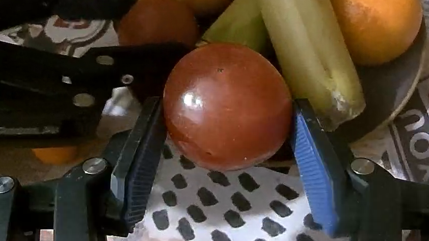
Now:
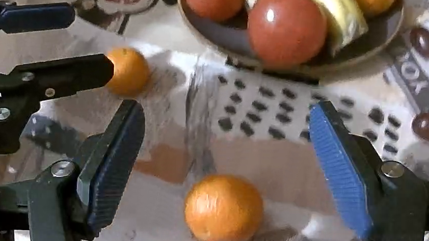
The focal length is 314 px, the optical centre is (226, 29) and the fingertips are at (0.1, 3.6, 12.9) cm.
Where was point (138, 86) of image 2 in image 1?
[67, 157]
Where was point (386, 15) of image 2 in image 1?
[400, 62]
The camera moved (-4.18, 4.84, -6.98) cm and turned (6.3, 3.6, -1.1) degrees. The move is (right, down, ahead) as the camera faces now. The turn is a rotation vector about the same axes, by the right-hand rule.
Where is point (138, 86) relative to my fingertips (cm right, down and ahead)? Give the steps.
Same point in image 1: (67, 157)
Lens distortion: too large to triangulate
Estimated depth ≈ 20.8 cm
Right of the camera ≈ -6.0 cm
Down from the camera ≈ 3.9 cm
From the fingertips = (right, down, depth) - fingertips = (-6.0, 3.9, 20.8) - (0.1, 3.6, 12.9) = (-6.1, 0.3, 7.9) cm
Is that point where the fingertips would close? no
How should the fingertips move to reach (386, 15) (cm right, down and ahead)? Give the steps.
Same point in image 1: (400, 62)
Lens distortion: large, but it has little effect on this depth
Without the rotation = (400, 62) rotated by (-6.3, -3.6, 1.1) degrees = (377, 99)
Shift in y = 99 - 15 = 84 px
Pixels from centre = 99 - 29 = 70 px
Depth = (focal length * move down - pixels from centre * move ahead) / shift = (314 * 4.84 - 70 * (-6.98)) / 84 = (1519.76 - (-488.6)) / 84 = 2008.36 / 84 = 23.9 cm
Right of the camera ≈ 13.5 cm
Down from the camera ≈ -1.2 cm
From the fingertips = (right, down, depth) - fingertips = (13.5, -1.2, 23.9) - (0.1, 3.6, 12.9) = (13.4, -4.8, 11.0) cm
Is that point where the fingertips would close? no
